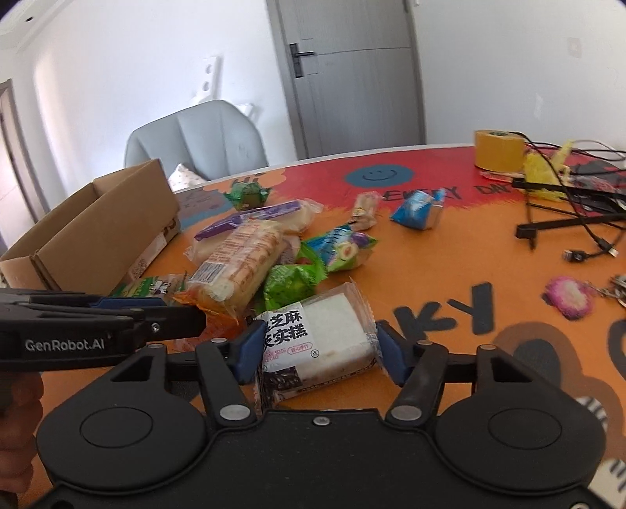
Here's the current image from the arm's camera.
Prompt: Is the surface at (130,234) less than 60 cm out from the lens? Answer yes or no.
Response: Yes.

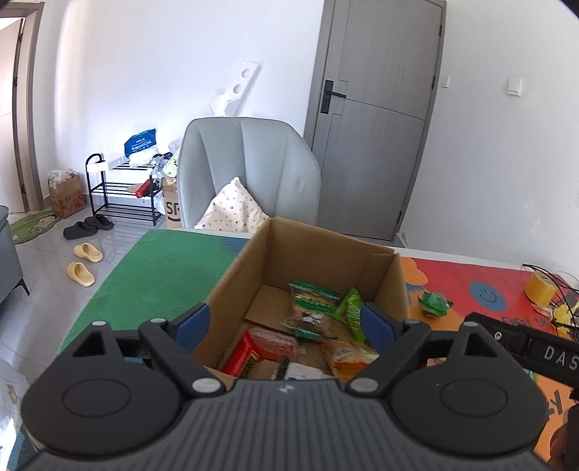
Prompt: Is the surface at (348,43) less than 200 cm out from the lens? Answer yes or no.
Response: Yes.

